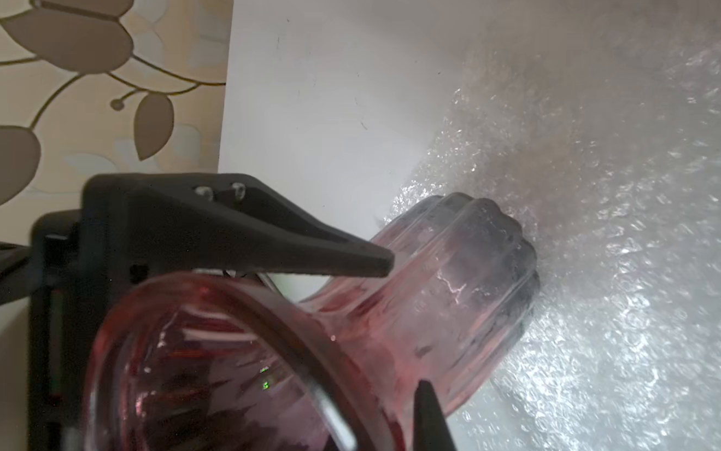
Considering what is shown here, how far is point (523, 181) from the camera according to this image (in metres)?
0.232

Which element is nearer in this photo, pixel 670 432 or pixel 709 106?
pixel 709 106

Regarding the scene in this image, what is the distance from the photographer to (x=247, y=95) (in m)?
0.497

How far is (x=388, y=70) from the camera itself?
30.4 centimetres

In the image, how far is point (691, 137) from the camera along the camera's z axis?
0.547 ft

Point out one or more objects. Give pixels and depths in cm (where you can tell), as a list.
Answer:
- bubble wrap [702,273]: 17.2 cm
- vase [446,308]

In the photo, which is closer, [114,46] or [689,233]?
[689,233]

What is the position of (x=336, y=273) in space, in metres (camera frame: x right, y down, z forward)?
(-0.009, 0.017, 0.145)

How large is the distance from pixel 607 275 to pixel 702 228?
49 mm

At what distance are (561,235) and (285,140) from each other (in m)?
0.320

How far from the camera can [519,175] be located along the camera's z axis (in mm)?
233

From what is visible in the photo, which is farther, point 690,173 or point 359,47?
point 359,47

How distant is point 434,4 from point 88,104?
0.539 metres

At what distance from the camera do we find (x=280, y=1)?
1.356 ft

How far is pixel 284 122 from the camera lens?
0.436 m

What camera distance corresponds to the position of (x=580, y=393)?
8.85 inches

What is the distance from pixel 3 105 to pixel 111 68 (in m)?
0.133

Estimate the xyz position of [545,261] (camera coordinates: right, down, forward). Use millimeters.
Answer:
(118, 20, 228)
